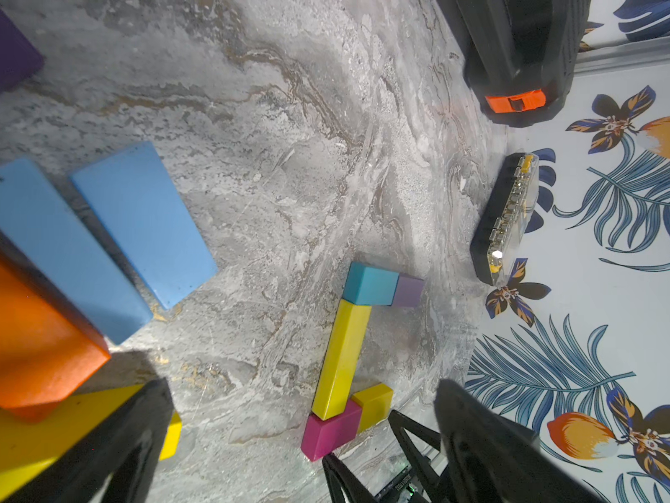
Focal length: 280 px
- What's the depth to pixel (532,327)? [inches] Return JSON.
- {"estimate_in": 25.0}
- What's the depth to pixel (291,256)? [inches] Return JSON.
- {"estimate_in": 7.2}
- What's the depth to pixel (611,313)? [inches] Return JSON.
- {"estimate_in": 22.4}
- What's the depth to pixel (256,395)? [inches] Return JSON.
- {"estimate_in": 7.3}
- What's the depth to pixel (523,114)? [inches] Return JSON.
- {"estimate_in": 13.7}
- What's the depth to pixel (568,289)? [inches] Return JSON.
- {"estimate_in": 24.0}
